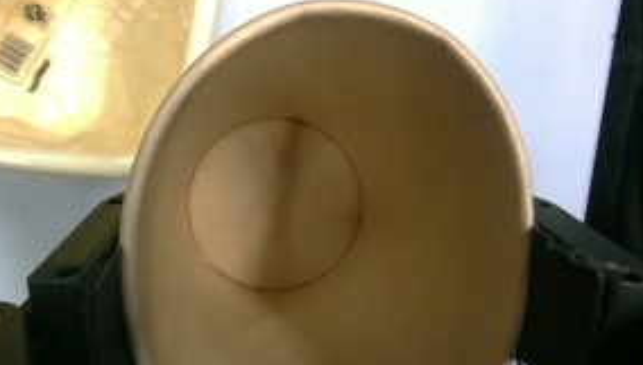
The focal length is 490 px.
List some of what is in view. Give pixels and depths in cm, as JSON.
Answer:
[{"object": "paper cup", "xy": [322, 239], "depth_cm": 14.4}]

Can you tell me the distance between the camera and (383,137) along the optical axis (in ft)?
0.335

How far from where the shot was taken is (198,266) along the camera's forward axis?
121 millimetres

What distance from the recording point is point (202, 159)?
13.6 cm

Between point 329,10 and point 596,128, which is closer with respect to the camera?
point 329,10

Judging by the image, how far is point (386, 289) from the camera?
0.108 meters

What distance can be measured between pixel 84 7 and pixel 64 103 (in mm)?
58

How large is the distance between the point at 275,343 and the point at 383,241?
1.40 inches

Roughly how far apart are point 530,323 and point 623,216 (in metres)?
0.337

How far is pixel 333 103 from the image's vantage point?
10.4 centimetres

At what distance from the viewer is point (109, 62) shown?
29.3 centimetres

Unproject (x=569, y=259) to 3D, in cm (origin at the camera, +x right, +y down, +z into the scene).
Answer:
(3.4, 1.1, 7.1)

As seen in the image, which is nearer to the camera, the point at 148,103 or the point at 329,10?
the point at 329,10

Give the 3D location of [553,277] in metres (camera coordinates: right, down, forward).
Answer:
(0.033, 0.014, 0.074)

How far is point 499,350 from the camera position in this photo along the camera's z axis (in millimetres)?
76

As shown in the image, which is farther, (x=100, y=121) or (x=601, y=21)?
(x=601, y=21)

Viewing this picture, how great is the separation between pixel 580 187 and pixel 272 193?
0.296 m

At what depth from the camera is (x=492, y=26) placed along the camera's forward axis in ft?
1.146
